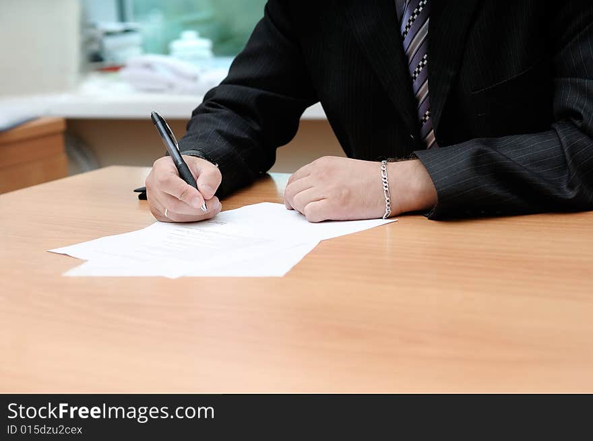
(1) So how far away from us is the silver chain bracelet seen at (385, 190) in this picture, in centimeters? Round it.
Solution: 110 cm.
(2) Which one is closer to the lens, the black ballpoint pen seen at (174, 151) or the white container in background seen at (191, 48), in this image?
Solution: The black ballpoint pen.
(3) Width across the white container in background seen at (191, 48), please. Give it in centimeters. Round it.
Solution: 10 cm.
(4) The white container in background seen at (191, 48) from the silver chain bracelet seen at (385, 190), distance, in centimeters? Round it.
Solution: 147 cm.
